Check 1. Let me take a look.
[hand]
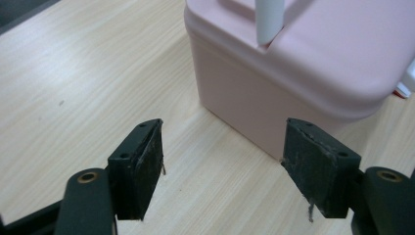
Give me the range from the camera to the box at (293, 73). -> The camera is 15cm from the box at (293, 73).
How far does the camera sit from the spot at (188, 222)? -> The camera is 22cm from the spot at (188, 222).
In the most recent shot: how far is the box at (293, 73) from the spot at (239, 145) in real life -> Somewhere around 13cm.
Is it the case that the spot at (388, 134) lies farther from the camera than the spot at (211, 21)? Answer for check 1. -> yes
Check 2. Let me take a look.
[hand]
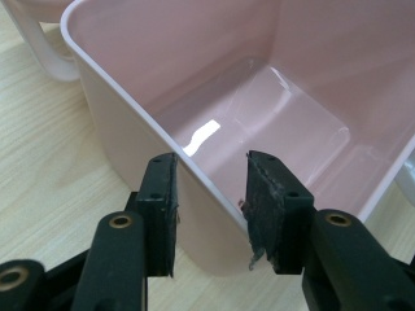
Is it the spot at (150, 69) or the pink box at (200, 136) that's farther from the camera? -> The pink box at (200, 136), by depth.
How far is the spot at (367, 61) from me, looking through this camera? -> The camera is 24cm from the spot at (367, 61).
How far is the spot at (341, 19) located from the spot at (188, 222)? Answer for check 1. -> approx 22cm
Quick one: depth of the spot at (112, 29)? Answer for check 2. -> Looks like 16cm.
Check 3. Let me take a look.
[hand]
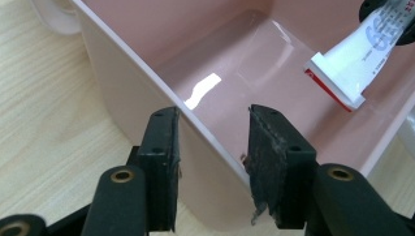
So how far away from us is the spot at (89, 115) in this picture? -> Maybe 22cm.
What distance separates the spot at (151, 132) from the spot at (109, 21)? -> That's roughly 12cm.
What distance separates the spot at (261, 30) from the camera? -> Looks like 29cm.
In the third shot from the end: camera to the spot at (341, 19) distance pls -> I'd say 15cm.
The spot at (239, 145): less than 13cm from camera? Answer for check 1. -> no
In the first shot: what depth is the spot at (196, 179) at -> Roughly 24cm.
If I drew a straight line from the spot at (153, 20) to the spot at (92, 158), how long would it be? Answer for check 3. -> Just about 11cm.
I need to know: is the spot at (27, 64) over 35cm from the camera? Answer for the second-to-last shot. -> no
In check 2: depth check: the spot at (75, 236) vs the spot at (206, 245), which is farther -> The spot at (75, 236) sits farther back.
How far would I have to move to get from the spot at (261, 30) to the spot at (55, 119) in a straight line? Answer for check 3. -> Roughly 21cm in a straight line.
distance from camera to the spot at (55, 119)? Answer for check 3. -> 22cm, roughly.
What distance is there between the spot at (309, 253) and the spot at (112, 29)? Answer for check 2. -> I get 16cm.
